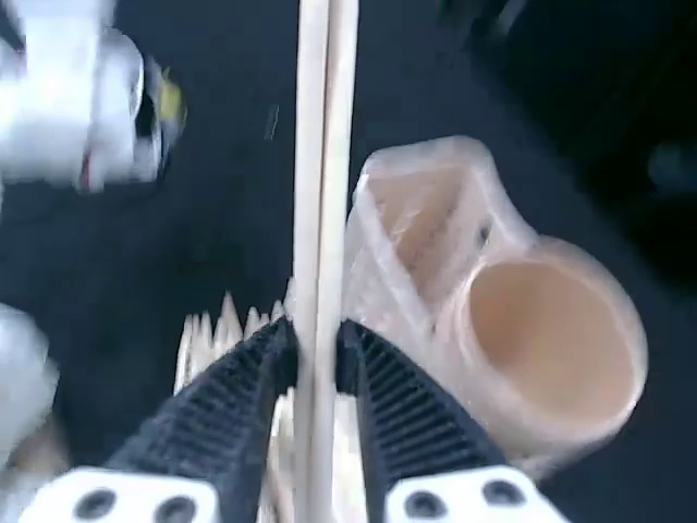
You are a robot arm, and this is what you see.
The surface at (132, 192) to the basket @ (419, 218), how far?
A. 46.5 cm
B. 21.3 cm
B
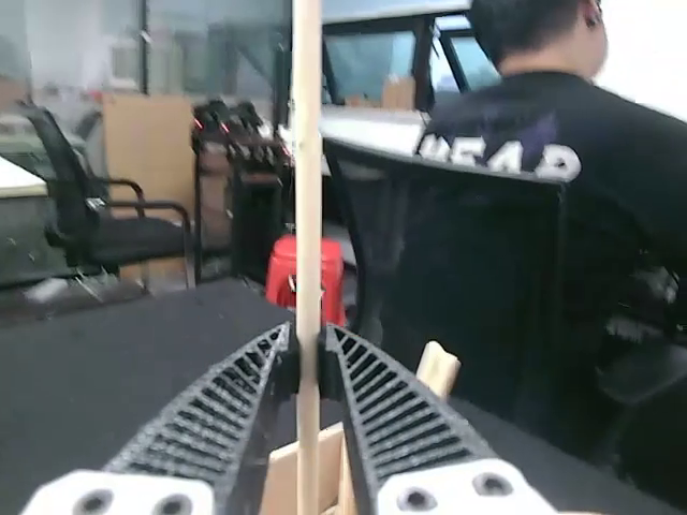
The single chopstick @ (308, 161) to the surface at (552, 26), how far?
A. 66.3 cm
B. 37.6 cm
A
